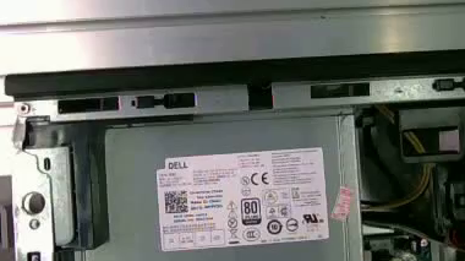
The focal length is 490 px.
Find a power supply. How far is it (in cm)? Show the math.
Position in the image: (219, 210)
Endpoints: (108, 208), (358, 191)
Size in pixels = sqrt((358 - 108)^2 + (208 - 191)^2) = 251 px
Real size: about 11.6 cm
Depth = focal length * real size / size in pixels = 490 * 11.6 / 251 = 22.6 cm
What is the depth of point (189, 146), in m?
0.22
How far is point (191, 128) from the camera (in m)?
0.22
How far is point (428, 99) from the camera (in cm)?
21.9
